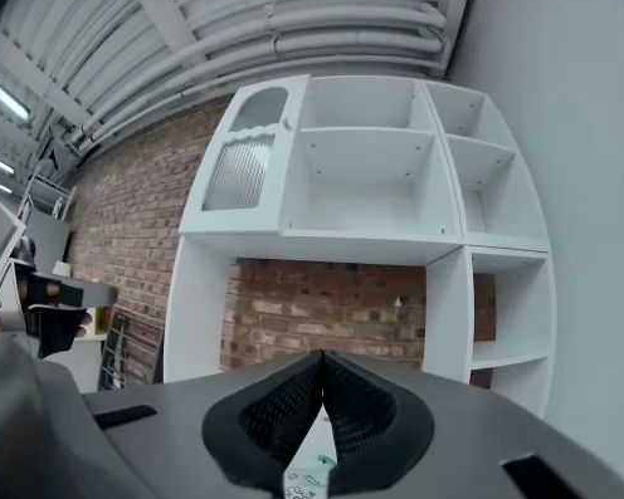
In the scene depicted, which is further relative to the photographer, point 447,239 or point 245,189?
point 245,189

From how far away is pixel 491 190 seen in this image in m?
0.495

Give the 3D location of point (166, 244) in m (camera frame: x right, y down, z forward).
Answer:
(-0.758, -0.033, 0.865)

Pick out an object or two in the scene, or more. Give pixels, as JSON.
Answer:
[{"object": "pouch", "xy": [305, 485]}]

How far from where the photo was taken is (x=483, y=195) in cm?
54.0

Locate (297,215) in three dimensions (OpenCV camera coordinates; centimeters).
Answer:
(-4.1, -9.6, 52.9)

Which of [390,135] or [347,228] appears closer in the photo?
[390,135]

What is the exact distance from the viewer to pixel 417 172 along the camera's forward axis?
56.9cm

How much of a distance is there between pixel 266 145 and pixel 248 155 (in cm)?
5.6

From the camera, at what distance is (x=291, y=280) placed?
694 millimetres

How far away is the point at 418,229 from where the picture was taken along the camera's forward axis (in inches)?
22.44

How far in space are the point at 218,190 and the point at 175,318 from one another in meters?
0.361

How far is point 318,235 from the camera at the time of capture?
0.396m

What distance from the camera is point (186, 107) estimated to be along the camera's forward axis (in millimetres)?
1273

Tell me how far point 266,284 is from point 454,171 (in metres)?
0.703

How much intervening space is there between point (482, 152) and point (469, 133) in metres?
0.310

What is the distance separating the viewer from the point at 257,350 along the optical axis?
0.644m
